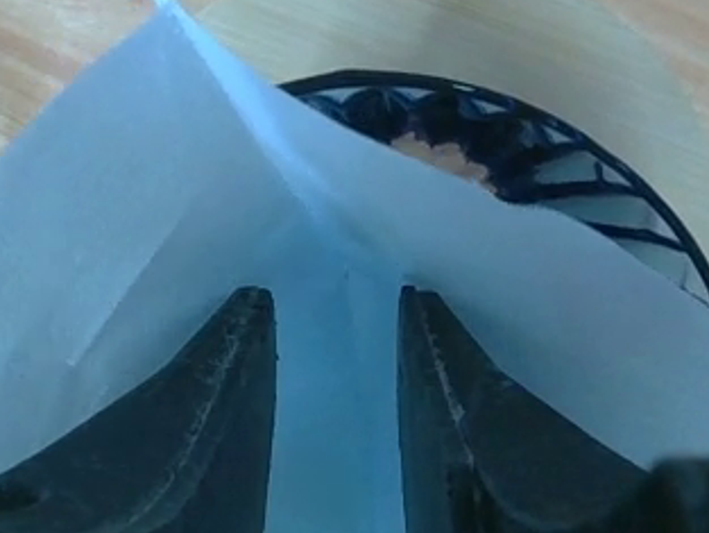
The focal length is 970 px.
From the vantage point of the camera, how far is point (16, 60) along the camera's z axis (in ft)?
1.051

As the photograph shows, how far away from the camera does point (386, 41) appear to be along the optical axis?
0.306m

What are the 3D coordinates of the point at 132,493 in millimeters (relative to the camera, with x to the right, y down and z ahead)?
(-16, 17, 73)

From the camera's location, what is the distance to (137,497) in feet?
0.235

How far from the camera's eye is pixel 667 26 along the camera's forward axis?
30.3cm

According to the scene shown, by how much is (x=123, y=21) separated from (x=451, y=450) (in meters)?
0.262

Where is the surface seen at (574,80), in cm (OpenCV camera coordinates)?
(7.0, -5.9, 30.6)

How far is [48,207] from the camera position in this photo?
5.15 inches

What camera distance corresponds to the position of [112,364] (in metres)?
0.128

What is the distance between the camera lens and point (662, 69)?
1.008 feet

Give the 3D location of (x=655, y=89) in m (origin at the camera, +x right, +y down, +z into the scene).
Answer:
(0.096, -0.057, 0.308)

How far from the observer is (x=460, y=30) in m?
0.305

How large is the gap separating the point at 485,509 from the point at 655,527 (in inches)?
1.13

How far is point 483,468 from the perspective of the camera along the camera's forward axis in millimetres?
78
